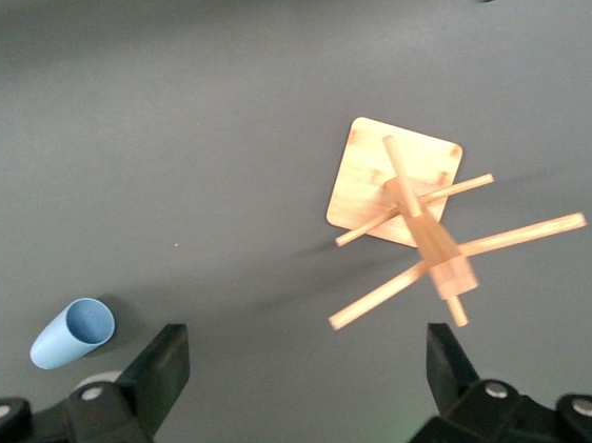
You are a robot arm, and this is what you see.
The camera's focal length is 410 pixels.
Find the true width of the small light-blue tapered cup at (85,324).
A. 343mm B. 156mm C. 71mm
C
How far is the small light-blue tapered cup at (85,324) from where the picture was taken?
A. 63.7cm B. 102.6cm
A
